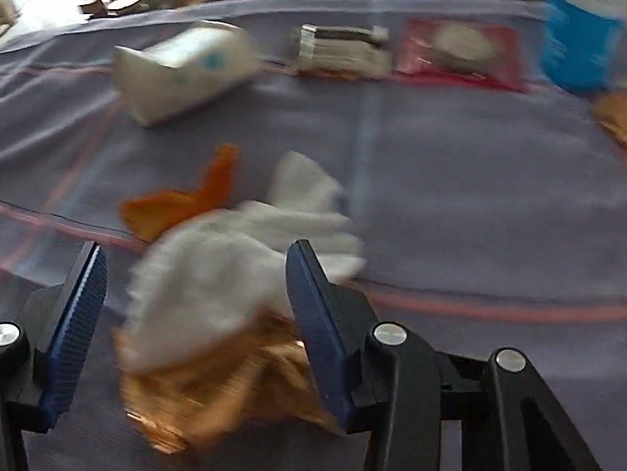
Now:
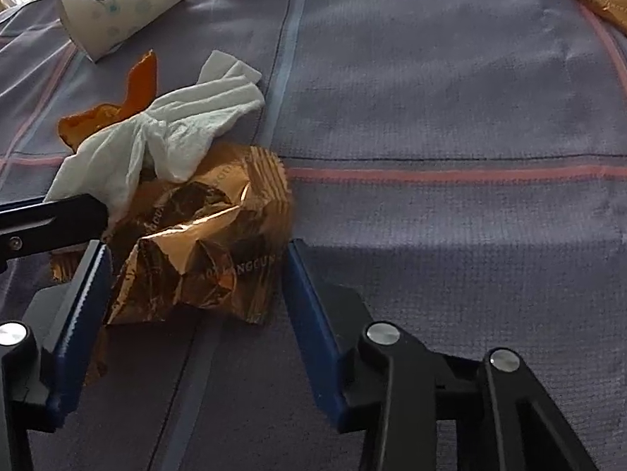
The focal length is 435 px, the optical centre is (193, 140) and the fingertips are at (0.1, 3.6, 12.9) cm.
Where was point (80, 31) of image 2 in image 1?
[140, 96]
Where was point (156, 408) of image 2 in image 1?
out of view
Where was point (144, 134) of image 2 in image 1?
[251, 259]
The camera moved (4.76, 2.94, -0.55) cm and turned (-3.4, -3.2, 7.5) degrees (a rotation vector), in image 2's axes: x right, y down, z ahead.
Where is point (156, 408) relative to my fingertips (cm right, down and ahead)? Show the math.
Match in image 1: out of view, so can't triangulate
Depth ≈ 11.8 cm
Right of the camera ≈ -1.1 cm
Down from the camera ≈ 8.4 cm
From the fingertips = (right, down, depth) - fingertips = (-1.1, 8.4, 11.8) - (0.1, 3.6, 12.9) = (-1.2, 4.8, -1.1) cm
Between the fingers? no
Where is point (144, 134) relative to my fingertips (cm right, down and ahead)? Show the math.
Match in image 1: (251, 259)
Lens distortion: small
With the camera's turn undone = (251, 259) rotated by (3.4, 3.2, -7.5) degrees = (288, 223)
Disparity in x = 288 - 144 = 144 px
Pixels from centre = 288 - 193 = 95 px
Depth = (focal length · move right - pixels from centre · move ahead) / disparity = (435 · 4.76 - 95 · (-0.55)) / 144 = (2070.6 - (-52.25)) / 144 = 2122.85 / 144 = 14.7 cm
Right of the camera = (x - centre x) · depth / focal length = (144 - 193) · 14.7 / 435 = -1.7 cm
Down from the camera = (y - centre y) · depth / focal length = (134 - 140) · 14.7 / 435 = -0.2 cm
From the fingertips = (right, down, depth) - fingertips = (-1.7, -0.2, 14.7) - (0.1, 3.6, 12.9) = (-1.8, -3.8, 1.8) cm
Between the fingers? no
